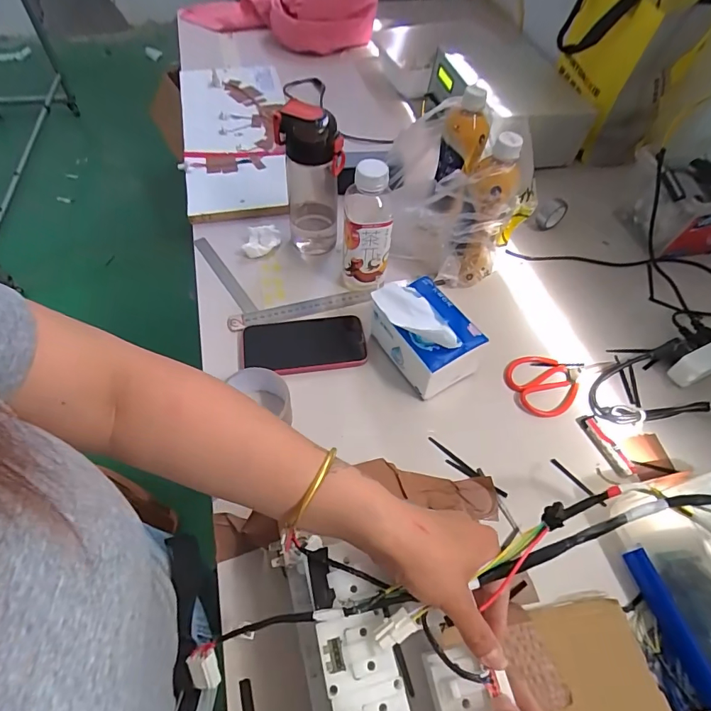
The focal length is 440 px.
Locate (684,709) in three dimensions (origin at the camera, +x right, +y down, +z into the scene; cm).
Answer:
(29.1, 31.3, 38.8)

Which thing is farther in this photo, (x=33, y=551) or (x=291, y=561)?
(x=291, y=561)

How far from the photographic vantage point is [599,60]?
83.6cm

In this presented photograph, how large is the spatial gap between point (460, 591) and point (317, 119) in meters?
0.52

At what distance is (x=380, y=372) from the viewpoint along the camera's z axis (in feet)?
1.89

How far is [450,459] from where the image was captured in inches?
20.26

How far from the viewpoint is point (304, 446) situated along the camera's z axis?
311 mm

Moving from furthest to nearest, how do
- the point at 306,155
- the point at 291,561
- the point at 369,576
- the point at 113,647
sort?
the point at 306,155 > the point at 291,561 > the point at 369,576 > the point at 113,647

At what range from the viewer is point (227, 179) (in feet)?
2.51

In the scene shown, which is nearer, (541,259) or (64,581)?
(64,581)

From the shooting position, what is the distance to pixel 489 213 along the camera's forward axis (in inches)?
22.40

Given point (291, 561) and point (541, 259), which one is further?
point (541, 259)

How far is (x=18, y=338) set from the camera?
231 mm

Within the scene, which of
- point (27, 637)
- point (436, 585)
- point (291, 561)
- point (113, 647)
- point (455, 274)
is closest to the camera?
point (27, 637)

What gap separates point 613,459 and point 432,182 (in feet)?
1.35

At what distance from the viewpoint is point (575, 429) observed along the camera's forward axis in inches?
21.49

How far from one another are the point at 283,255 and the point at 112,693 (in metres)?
0.59

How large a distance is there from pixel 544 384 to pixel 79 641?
0.55m

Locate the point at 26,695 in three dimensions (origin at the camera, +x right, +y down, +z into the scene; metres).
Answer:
(-0.117, 0.121, 0.156)

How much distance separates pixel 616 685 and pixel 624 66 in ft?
3.36

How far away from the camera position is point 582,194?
0.81 m

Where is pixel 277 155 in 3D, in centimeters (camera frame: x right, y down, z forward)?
(-14.4, -36.6, 80.4)

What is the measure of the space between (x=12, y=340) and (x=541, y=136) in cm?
90.7
